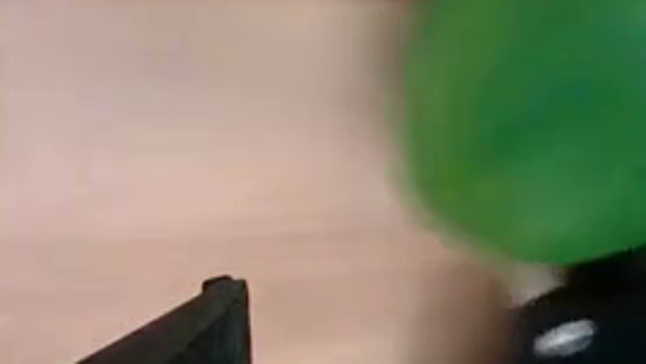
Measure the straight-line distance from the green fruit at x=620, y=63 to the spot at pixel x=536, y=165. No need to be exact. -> About 2 centimeters.
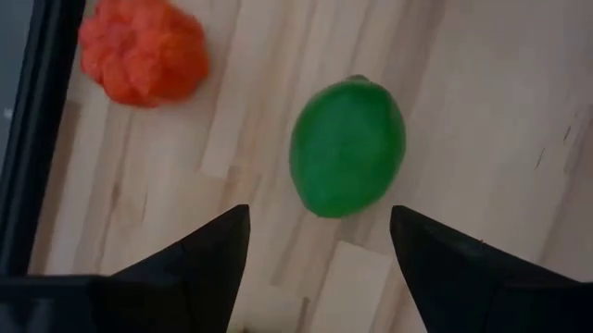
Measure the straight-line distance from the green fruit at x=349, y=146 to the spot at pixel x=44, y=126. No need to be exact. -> About 25 centimeters.
